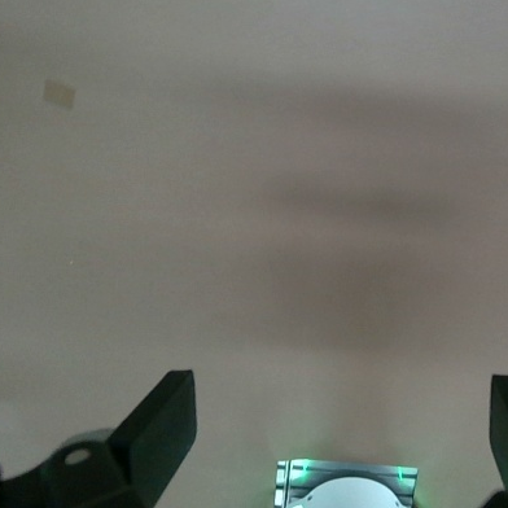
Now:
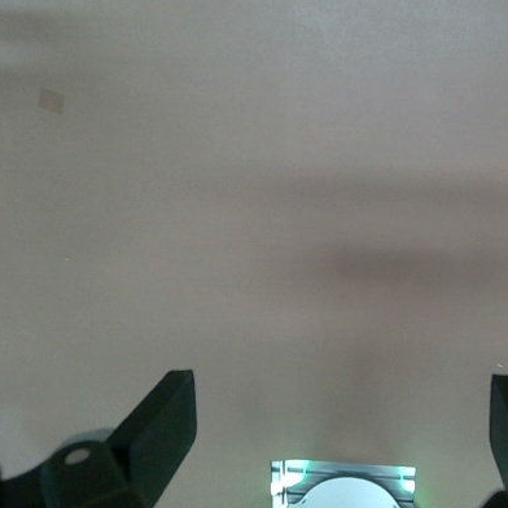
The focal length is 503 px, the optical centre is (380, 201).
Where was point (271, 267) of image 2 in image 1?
[294, 281]
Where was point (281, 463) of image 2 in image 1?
[287, 462]
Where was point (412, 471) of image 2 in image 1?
[415, 471]
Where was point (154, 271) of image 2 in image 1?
[168, 279]
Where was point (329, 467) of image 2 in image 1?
[333, 465]
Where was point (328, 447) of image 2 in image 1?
[332, 447]
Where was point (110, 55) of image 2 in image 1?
[131, 49]
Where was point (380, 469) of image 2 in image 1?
[383, 468]
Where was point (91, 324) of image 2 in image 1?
[95, 328]
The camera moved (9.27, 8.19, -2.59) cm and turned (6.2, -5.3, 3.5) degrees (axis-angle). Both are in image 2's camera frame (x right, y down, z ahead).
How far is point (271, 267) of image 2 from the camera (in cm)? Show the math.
In image 1: (294, 281)
Lens distortion: small
With the camera's turn undone = (294, 281) rotated by (-6.2, 5.3, -3.5) degrees = (347, 341)
Disparity in x = 347 − 271 = 76 px
Pixels from centre = 347 − 380 = -33 px
Depth = (focal length × move right − pixels from centre × move ahead) / disparity = (503 × 9.27 − (-33) × (-2.59)) / 76 = (4662.81 − 85.47) / 76 = 4577.34 / 76 = 60.2 cm
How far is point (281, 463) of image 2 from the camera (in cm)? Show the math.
In image 1: (287, 462)
Lens distortion: small
With the camera's turn undone = (287, 462) rotated by (-6.2, 5.3, -3.5) degrees = (349, 536)
Disparity in y = 536 − 463 = 73 px
Pixels from centre = 536 − 201 = 335 px
Depth = (focal length × move down − pixels from centre × move ahead) / disparity = (503 × 8.19 − 335 × (-2.59)) / 73 = (4119.57 − (-867.65)) / 73 = 4987.22 / 73 = 68.3 cm
